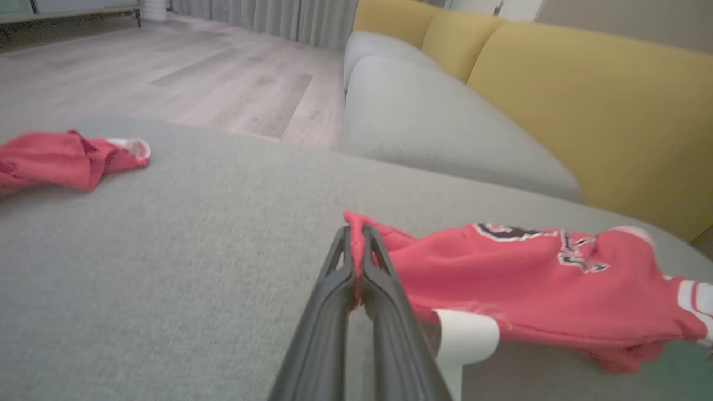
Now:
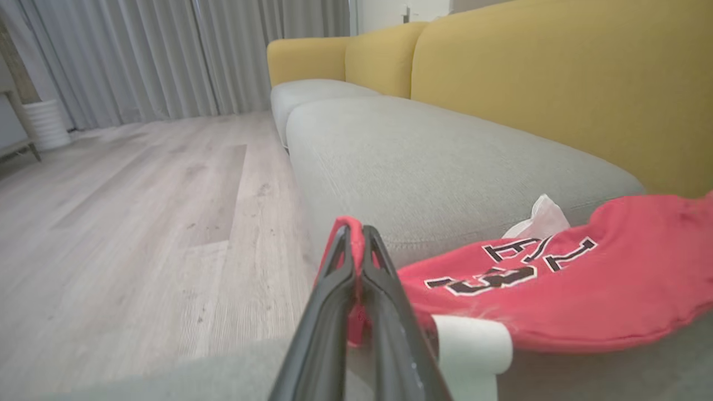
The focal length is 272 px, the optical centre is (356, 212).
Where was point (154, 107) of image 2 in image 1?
[242, 13]
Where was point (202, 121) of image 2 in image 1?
[280, 41]
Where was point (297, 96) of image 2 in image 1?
[371, 47]
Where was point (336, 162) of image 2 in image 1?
[380, 100]
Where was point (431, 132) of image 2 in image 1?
[456, 106]
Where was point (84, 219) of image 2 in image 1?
[176, 86]
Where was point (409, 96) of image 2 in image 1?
[465, 81]
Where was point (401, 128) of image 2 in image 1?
[437, 96]
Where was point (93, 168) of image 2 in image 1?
[184, 49]
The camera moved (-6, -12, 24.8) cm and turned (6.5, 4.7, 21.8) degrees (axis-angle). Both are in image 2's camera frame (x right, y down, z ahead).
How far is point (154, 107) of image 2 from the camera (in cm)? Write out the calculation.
Match in image 1: (242, 13)
Lens distortion: small
Corrected for the turn = (242, 13) rotated by (-6.5, -4.7, -21.8) degrees = (163, 106)
Shift in x = 163 - 154 = 9 px, too small to triangulate
Depth: about 283.9 cm
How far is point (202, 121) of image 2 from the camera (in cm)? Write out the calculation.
Match in image 1: (280, 41)
Lens distortion: small
Corrected for the turn = (280, 41) rotated by (-6.5, -4.7, -21.8) degrees = (209, 118)
Shift in x = 209 - 202 = 7 px, too small to triangulate
Depth: about 273.4 cm
